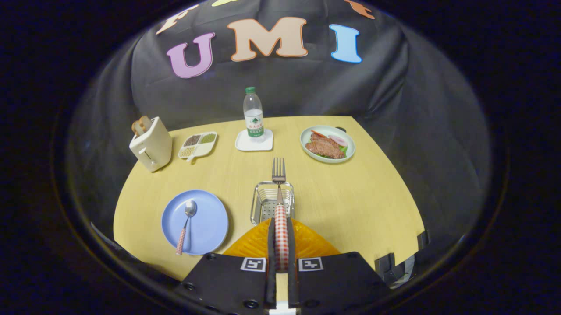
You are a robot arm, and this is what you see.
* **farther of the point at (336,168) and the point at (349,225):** The point at (336,168).
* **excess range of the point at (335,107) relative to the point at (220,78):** 6 inches.
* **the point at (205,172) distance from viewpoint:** 17 inches.
